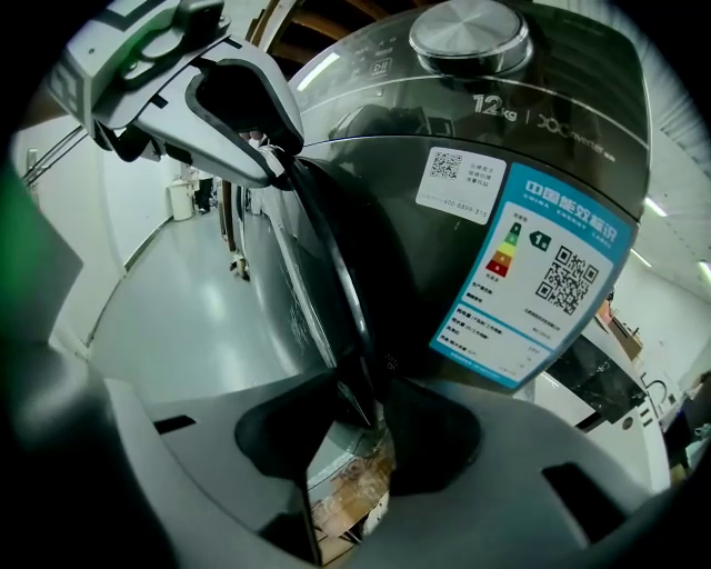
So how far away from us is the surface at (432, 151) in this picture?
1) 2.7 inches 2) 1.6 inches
1)

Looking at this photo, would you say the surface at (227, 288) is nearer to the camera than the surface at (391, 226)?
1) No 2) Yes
1)

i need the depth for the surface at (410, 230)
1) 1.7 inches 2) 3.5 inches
2)

